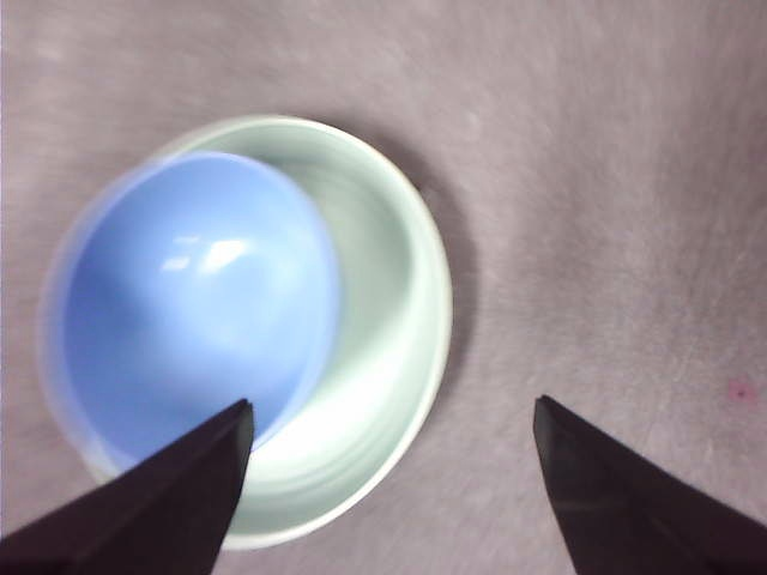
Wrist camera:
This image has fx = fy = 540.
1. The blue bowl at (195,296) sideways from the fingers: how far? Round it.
4 inches to the left
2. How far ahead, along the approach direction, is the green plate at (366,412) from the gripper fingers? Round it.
4 inches
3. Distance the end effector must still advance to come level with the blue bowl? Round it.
6 inches
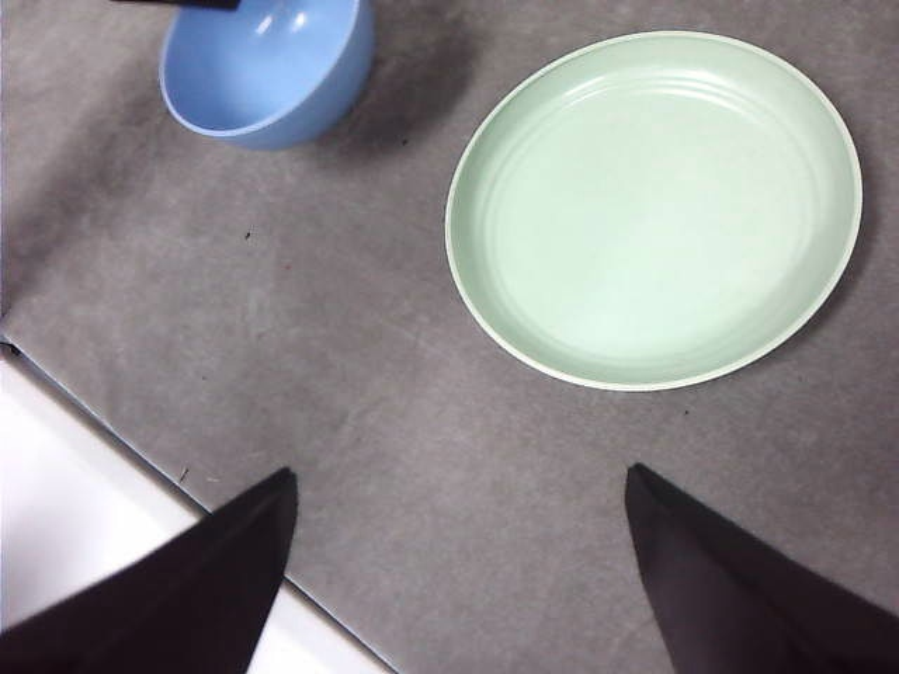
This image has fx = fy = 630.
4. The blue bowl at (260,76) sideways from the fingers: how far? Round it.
5 inches to the left
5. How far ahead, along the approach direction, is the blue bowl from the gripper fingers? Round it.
15 inches
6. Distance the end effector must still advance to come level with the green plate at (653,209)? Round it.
9 inches
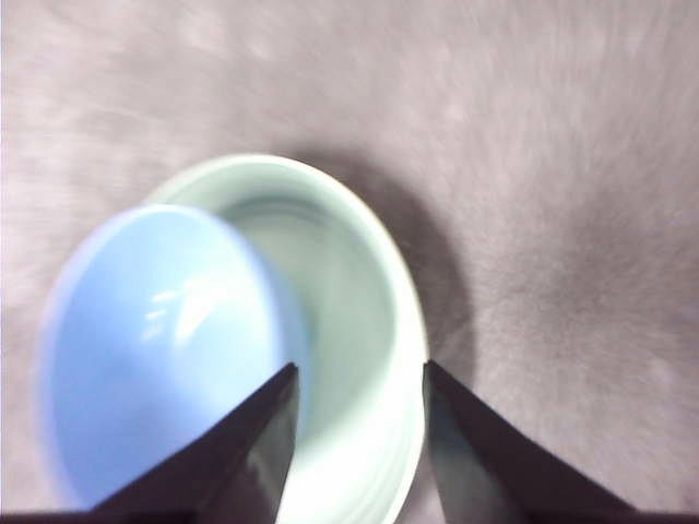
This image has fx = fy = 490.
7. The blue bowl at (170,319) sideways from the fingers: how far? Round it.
4 inches to the left
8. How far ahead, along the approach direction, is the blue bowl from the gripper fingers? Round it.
5 inches
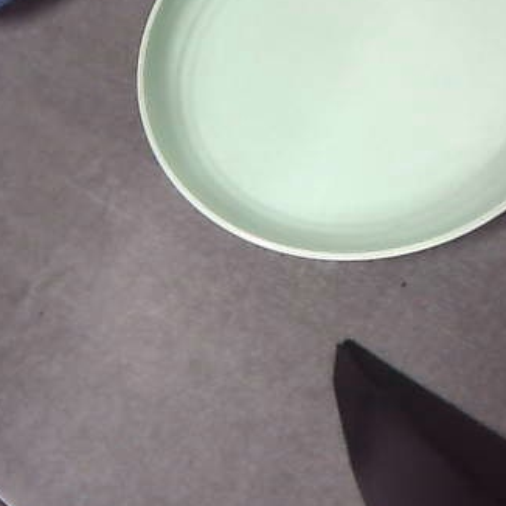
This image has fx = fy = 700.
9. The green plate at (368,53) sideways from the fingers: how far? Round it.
4 inches to the right
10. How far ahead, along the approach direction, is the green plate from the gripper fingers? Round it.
9 inches
